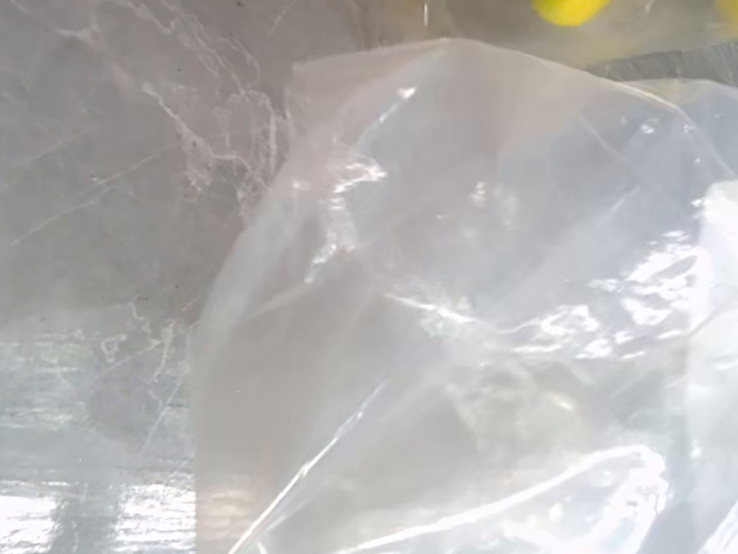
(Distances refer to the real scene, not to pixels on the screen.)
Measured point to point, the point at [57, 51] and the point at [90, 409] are 110 mm apart.
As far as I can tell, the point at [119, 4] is 231 mm from the camera.
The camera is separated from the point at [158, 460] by 257 mm.
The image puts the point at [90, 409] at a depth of 250 mm.
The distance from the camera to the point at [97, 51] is 232 mm.
